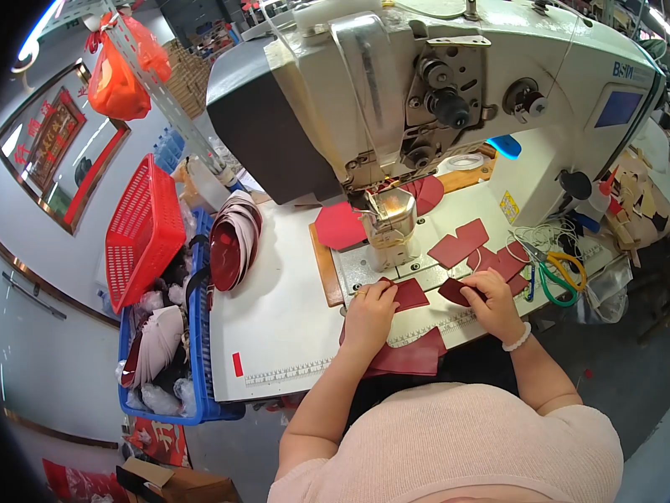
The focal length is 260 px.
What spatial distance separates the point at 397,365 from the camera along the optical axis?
371 millimetres

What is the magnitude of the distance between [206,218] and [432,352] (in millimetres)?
663

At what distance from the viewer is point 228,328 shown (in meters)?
0.532

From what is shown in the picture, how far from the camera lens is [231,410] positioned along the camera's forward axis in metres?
0.502

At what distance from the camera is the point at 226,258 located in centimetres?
62.6

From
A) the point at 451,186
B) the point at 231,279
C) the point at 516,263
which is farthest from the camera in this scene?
the point at 231,279

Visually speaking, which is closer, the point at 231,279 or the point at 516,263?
the point at 516,263

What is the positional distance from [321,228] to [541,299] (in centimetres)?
45.7

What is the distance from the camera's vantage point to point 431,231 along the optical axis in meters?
0.470

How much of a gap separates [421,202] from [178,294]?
61.8 centimetres

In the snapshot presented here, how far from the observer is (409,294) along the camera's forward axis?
1.448 ft

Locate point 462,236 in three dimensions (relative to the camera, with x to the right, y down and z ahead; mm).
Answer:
(243, -30, 451)

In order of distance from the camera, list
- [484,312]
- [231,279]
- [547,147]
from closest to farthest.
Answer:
[547,147], [484,312], [231,279]

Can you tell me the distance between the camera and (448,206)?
1.570 feet

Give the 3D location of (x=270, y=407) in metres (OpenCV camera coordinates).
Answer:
(-0.299, 0.673, 0.953)

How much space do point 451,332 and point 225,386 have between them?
467 millimetres

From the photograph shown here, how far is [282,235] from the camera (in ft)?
2.020

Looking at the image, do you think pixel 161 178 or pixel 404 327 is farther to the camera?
pixel 161 178

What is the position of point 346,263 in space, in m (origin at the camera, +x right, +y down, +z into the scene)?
(0.022, 0.024, 0.498)

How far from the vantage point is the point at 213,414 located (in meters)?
0.431

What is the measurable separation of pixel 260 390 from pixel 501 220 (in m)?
0.587

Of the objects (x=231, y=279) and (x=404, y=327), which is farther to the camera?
(x=231, y=279)

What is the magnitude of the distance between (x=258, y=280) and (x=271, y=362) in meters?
0.195
